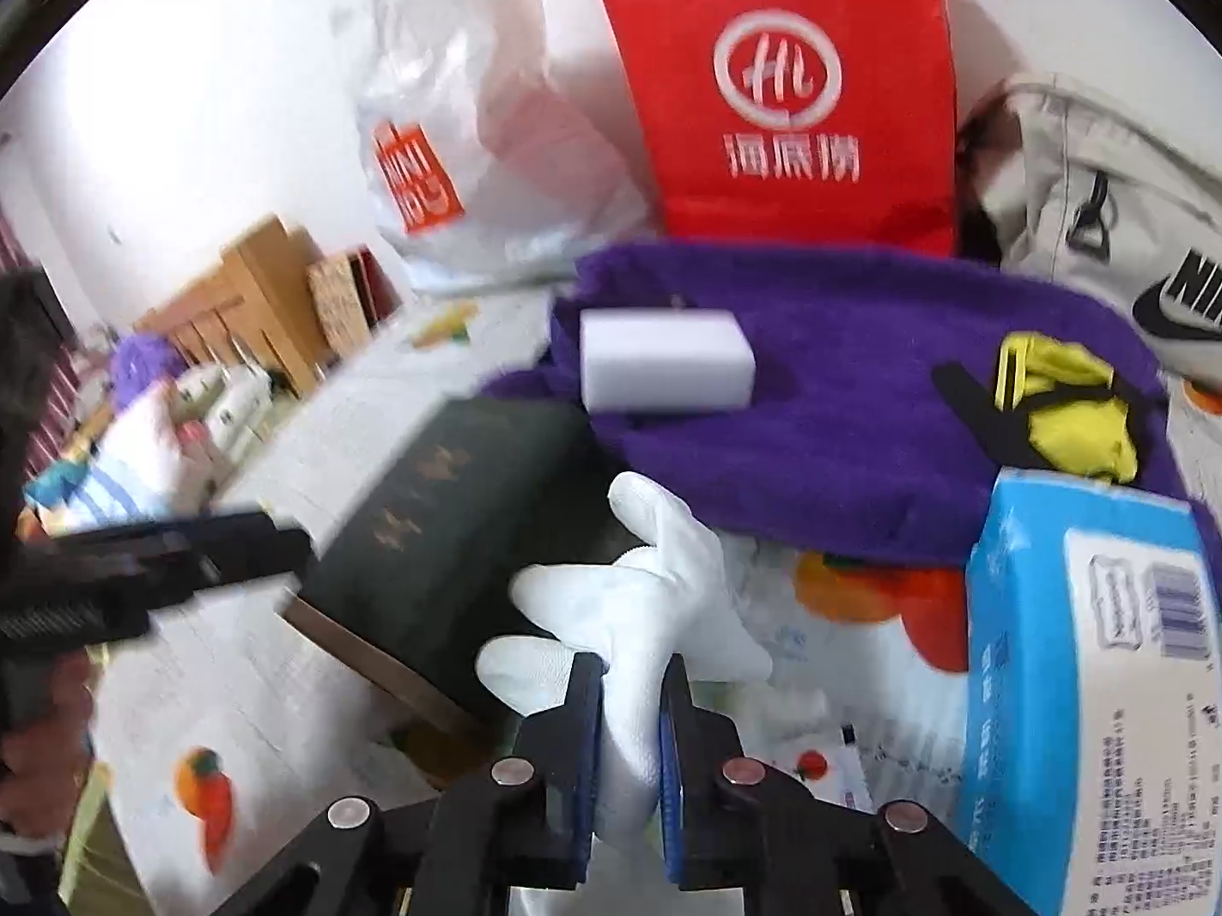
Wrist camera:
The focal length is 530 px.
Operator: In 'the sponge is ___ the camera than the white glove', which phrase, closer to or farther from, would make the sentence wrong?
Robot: Closer to.
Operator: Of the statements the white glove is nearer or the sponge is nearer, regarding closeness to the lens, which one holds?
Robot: The white glove is nearer.
